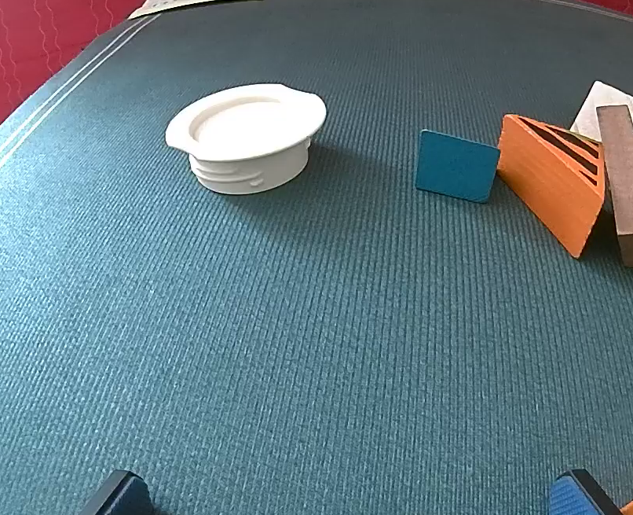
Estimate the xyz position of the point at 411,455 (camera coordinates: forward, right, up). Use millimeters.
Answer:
(110, 23, -48)

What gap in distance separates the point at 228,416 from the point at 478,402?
6.6cm

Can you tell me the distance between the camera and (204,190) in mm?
195

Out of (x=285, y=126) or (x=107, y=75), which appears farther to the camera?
(x=107, y=75)

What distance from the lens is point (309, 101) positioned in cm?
19.8

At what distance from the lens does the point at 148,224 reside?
7.19 inches

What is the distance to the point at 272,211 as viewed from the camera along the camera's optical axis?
0.18m

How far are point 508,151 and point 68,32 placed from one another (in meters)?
0.65

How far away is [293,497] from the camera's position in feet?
0.34

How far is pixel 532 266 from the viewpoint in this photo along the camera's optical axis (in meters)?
0.15

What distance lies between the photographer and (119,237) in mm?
179

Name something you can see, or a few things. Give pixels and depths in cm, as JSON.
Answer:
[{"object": "green table mat", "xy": [311, 372], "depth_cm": 13.0}, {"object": "blue card", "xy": [456, 167], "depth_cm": 17.2}, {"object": "white round dish", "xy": [248, 136], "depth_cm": 18.4}]

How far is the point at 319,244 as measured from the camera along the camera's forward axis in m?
0.17

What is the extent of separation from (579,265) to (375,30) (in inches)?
10.13

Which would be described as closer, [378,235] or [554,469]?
[554,469]

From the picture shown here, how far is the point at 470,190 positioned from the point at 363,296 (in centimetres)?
6.4

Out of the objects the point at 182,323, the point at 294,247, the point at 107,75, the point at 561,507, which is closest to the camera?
the point at 561,507

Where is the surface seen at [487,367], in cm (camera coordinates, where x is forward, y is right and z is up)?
(12.7, 4.8, -3.0)
